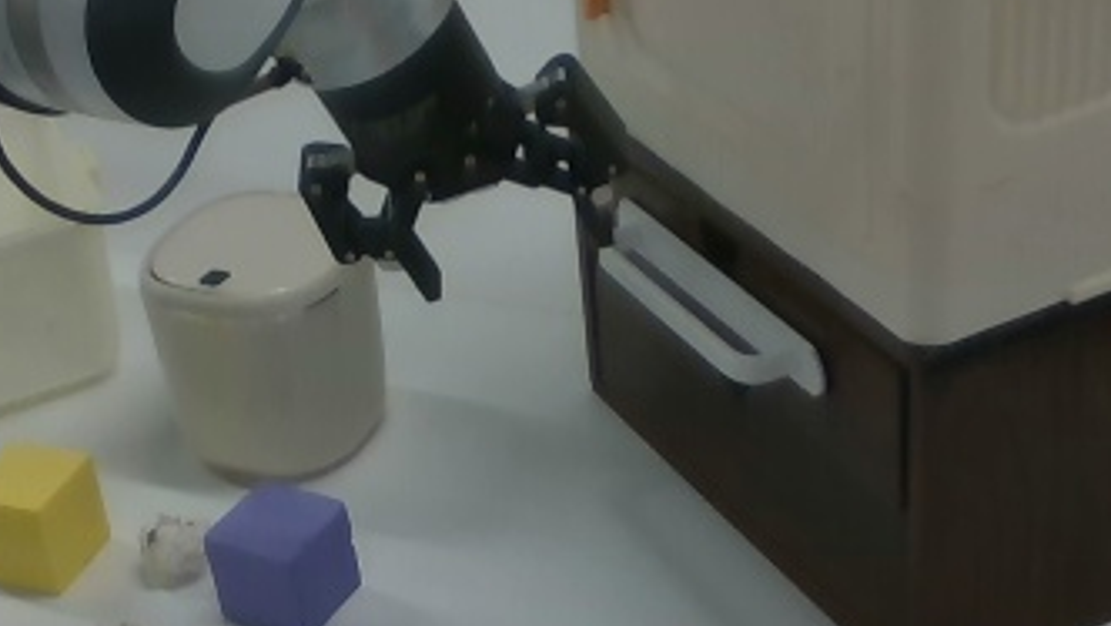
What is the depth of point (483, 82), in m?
0.89
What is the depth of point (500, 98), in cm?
90.7
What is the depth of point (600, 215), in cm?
96.4
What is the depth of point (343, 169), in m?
0.95
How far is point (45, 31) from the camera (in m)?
0.75
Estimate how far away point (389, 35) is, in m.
0.84
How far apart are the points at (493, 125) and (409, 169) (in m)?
0.04
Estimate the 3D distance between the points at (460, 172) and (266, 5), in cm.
19.7
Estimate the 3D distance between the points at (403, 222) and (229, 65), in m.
0.21
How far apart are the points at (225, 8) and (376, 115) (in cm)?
14.1
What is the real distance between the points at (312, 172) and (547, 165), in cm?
10.9
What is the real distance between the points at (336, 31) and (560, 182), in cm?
15.6
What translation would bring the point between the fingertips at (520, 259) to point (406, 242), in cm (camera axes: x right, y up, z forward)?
-5.6, 0.7, -1.1
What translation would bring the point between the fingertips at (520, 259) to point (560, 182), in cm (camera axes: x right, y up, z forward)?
1.4, 3.2, -5.8
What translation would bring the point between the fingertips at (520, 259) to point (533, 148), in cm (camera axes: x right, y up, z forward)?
0.3, 4.8, -5.2
